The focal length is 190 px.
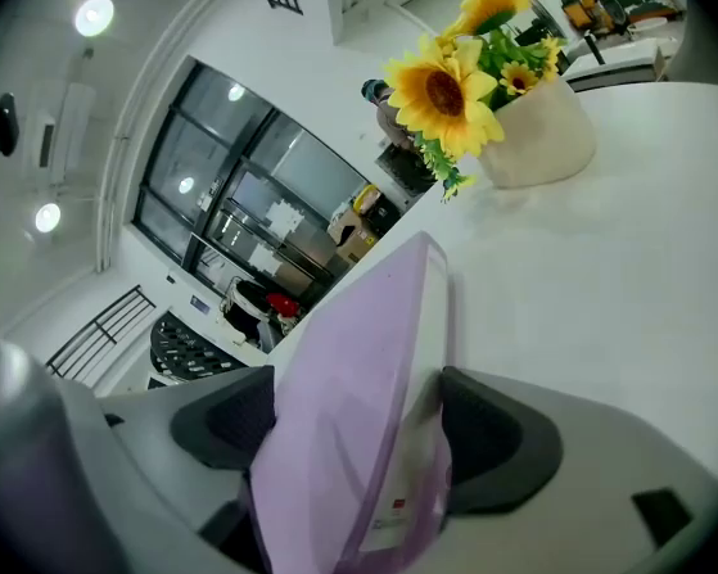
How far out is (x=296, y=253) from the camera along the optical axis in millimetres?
3259

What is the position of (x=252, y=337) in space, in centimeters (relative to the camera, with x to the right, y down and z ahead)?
(-207.2, 99.9, 345.3)

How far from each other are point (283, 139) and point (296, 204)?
1040 millimetres

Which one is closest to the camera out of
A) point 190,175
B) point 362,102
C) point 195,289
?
point 362,102

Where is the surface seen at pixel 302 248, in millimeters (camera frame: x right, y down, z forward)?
(-978, -663, 3222)

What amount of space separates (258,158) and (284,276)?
207.8cm

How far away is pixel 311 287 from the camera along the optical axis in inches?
142.27

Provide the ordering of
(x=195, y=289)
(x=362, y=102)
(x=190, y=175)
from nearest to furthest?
(x=362, y=102)
(x=190, y=175)
(x=195, y=289)

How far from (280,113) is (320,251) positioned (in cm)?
229.5

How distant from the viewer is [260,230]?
3010 mm

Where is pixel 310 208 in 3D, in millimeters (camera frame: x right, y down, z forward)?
(-775, -1241, 2872)

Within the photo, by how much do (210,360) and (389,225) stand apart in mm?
2396

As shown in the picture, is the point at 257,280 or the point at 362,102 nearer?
the point at 362,102

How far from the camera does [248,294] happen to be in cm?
302.4

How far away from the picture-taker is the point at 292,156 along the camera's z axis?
2.47 meters

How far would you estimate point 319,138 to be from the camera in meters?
2.18

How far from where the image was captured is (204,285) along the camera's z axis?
3.39 metres

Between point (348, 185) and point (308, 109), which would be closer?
point (308, 109)

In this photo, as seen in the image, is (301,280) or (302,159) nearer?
(302,159)

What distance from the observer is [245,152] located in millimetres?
2337

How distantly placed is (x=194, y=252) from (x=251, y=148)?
7.402ft

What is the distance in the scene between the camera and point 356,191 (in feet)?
9.22

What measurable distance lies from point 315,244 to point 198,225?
222.8cm
